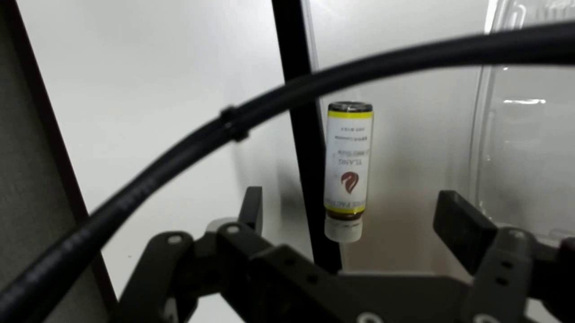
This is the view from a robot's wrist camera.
The image puts pixel <276, 262> at a depth of 9.1cm.
The image puts pixel <230, 231> at a depth of 11.4cm.
The image puts the white cap located at <343, 229> at a depth of 18.7cm.
The image puts pixel <555, 191> at a depth of 18.4cm.
The image puts pixel <210, 42> at a depth of 19.0cm.
The image puts pixel <226, 91> at a depth of 19.6cm.
Of pixel <324, 17> and pixel <423, 288>, the one in front from the camera's view is pixel <423, 288>.
